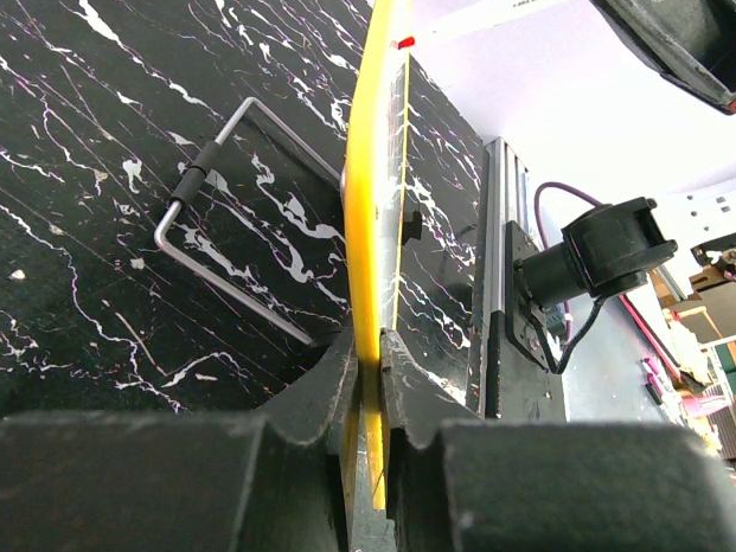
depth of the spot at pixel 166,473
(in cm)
3.2 cm
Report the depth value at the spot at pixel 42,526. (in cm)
3.0 cm
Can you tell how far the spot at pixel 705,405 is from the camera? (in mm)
995 mm
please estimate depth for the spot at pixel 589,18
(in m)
0.598 m
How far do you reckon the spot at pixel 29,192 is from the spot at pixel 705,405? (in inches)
48.7 in
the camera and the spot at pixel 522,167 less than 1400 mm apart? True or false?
True
